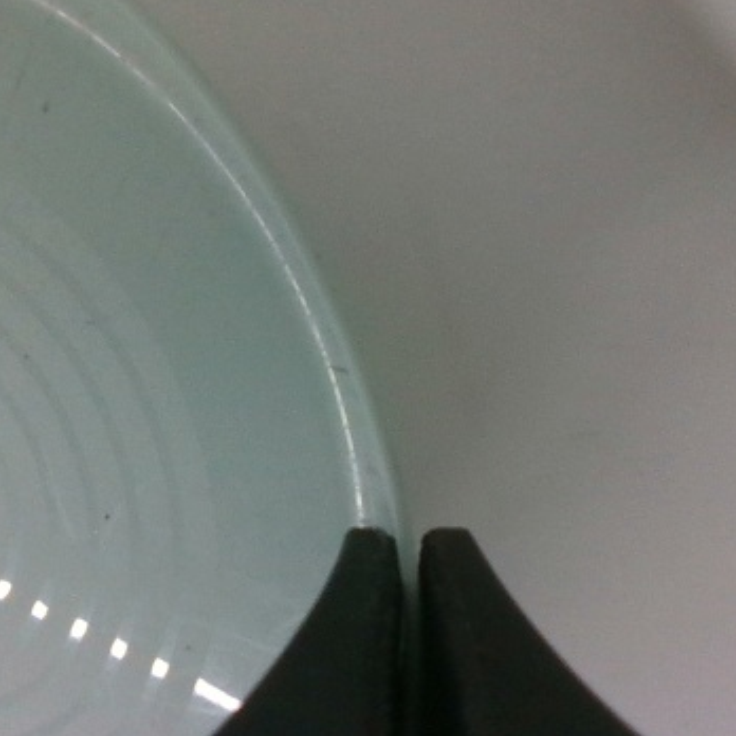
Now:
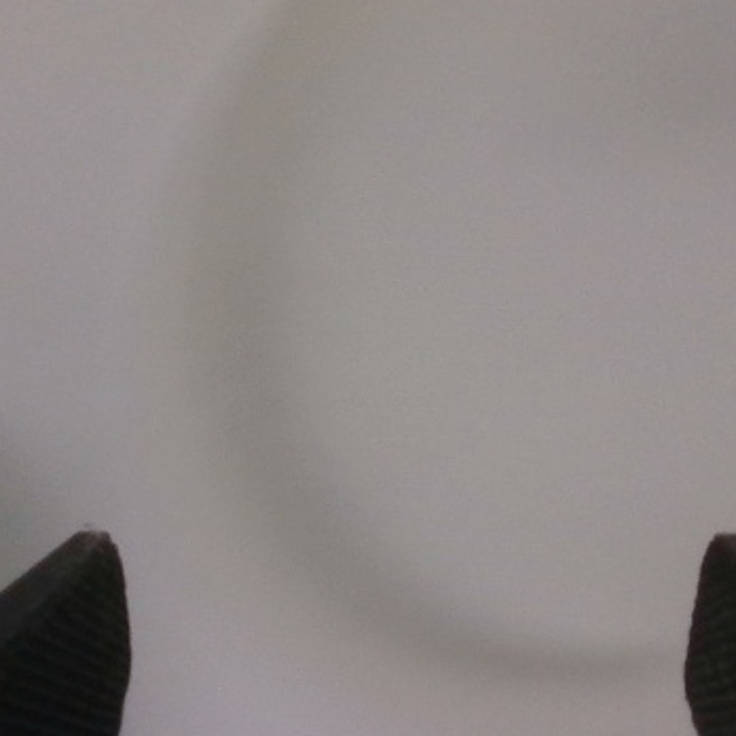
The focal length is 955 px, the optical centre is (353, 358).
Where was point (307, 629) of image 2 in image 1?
out of view
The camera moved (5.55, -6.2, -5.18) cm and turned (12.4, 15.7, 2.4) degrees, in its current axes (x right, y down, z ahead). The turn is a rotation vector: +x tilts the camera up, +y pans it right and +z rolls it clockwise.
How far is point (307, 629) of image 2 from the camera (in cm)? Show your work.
In image 1: out of view, so can't triangulate
Depth ~ 20.7 cm
